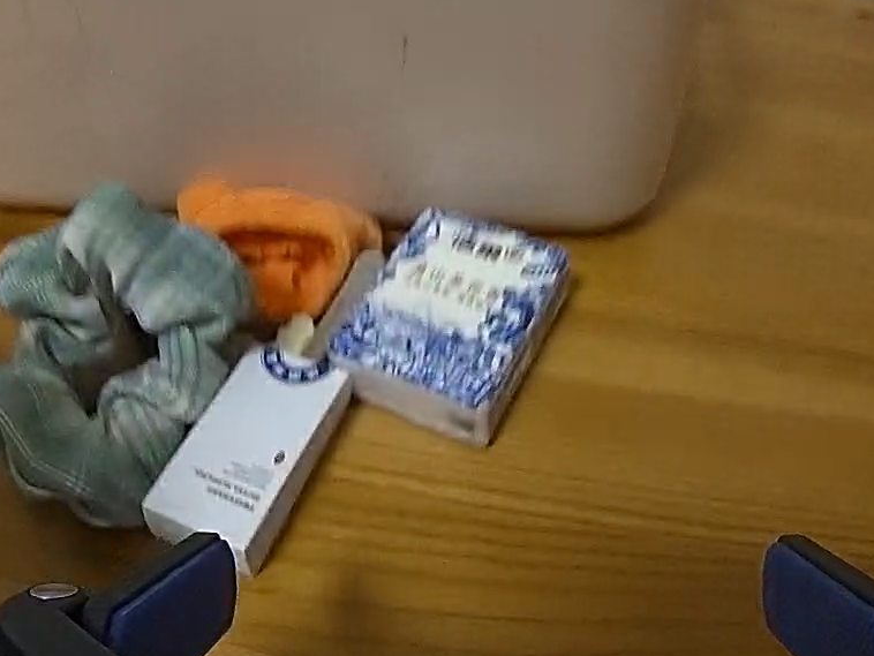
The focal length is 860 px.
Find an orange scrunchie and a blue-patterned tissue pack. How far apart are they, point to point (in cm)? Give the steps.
Orange scrunchie: at (281, 240), depth: about 25.6 cm
Blue-patterned tissue pack: at (454, 321), depth: about 23.7 cm
Offset in the image plane: about 6.1 cm
Depth offset = 25.6 - 23.7 = 1.9 cm
Total distance = sqrt(offset in the image plane^2 + depth offset^2) = sqrt(6.1^2 + 1.9^2) = 6.4 cm
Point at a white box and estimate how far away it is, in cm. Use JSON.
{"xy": [247, 459], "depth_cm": 21.2}
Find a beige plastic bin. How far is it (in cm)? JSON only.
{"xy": [310, 21], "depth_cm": 21.6}
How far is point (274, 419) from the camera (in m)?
0.220
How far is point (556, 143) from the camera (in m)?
0.252
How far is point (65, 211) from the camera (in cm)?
29.5
